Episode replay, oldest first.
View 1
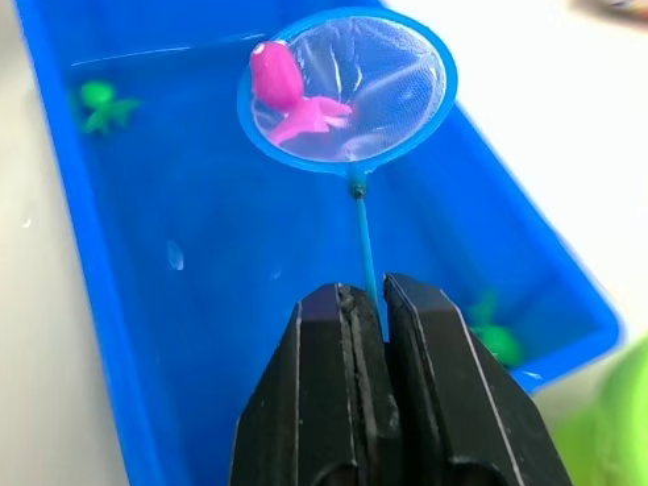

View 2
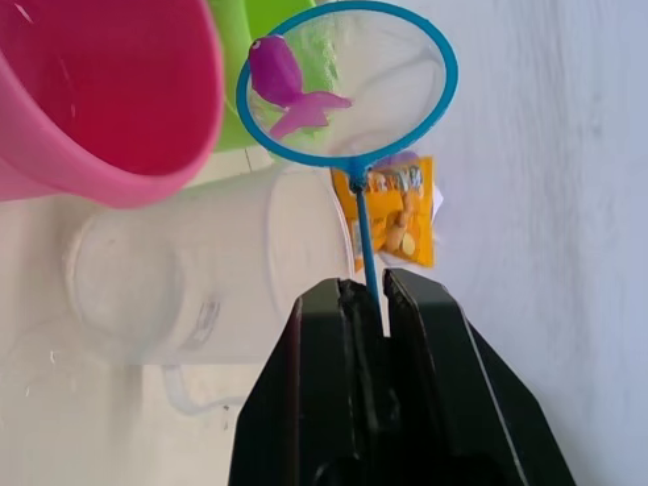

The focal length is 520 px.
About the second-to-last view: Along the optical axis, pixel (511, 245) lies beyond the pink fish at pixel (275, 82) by 0.05 m.
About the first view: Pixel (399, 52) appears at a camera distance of 0.17 m.
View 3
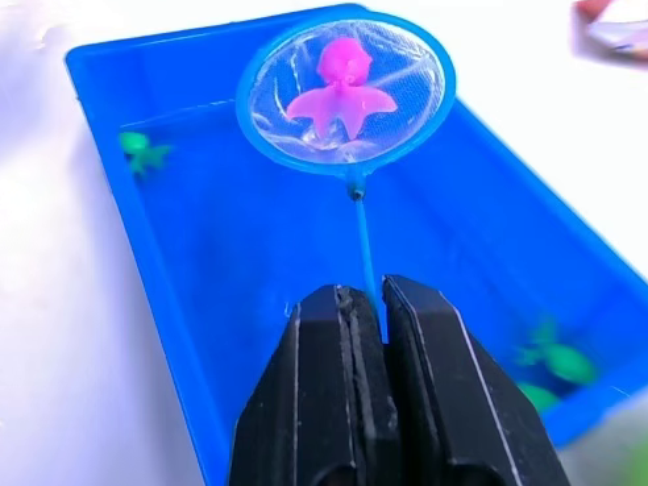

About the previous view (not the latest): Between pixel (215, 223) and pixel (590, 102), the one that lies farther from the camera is pixel (590, 102).
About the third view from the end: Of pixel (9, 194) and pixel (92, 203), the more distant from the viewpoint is pixel (9, 194).
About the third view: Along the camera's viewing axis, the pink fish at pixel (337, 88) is 0.17 m out.
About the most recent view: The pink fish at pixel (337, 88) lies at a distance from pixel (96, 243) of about 0.18 m.
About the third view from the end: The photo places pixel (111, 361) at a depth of 0.17 m.
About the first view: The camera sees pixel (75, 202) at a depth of 0.20 m.
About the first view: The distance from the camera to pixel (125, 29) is 0.29 m.
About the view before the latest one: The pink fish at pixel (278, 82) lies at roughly 0.18 m from the camera.
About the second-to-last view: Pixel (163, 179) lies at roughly 0.17 m from the camera.
